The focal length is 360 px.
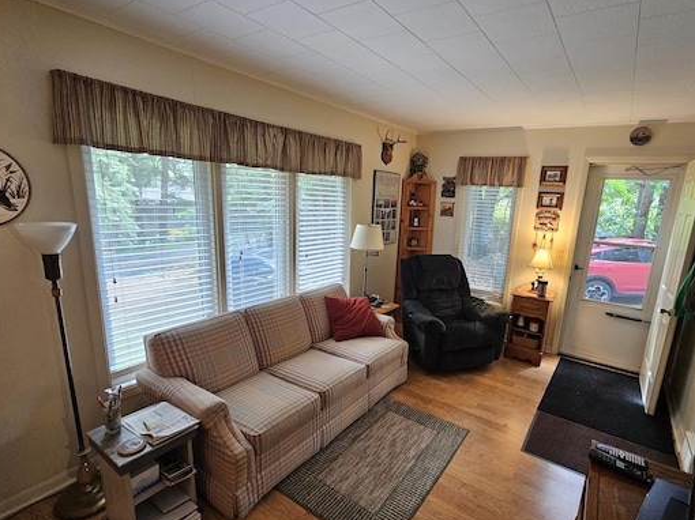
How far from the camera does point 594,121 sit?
10.8 ft

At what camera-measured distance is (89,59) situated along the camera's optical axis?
1989mm

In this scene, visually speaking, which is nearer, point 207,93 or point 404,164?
point 207,93

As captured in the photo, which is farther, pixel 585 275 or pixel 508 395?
pixel 585 275

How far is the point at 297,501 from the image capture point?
1920mm

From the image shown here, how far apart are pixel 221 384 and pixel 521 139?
3.68m

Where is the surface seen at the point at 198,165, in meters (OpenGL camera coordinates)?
(-0.97, 0.62, -2.52)

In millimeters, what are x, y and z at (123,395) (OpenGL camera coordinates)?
(-1305, -805, -2217)

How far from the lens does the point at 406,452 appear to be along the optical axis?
228cm

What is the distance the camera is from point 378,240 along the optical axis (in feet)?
11.4

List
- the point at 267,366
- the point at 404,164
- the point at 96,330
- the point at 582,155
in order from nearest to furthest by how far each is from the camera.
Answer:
the point at 96,330 → the point at 267,366 → the point at 582,155 → the point at 404,164

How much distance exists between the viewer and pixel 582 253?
3611 mm

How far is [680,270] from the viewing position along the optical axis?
239 centimetres

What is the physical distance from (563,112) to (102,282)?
3.67 m

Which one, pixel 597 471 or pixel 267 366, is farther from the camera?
pixel 267 366

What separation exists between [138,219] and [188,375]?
37.8 inches

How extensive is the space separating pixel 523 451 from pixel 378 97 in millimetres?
2921

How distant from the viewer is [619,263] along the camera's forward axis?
343cm

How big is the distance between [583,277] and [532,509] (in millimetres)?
2640

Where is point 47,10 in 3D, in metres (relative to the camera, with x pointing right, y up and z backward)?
(-1.37, 1.15, -1.86)

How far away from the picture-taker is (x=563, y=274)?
363 cm

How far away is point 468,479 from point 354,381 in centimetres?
92

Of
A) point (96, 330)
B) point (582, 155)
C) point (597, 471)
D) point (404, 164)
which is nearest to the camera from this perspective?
point (597, 471)
